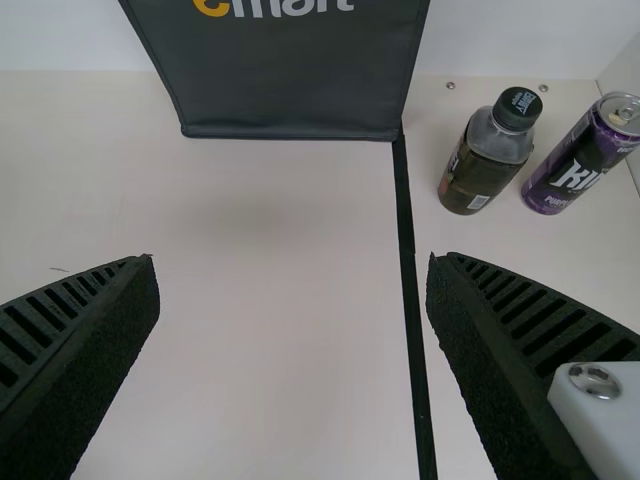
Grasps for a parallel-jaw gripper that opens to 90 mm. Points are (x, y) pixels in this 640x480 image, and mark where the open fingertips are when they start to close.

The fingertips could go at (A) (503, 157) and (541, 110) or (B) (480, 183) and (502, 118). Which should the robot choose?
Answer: A

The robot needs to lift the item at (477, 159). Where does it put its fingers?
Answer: [[475, 105], [544, 136]]

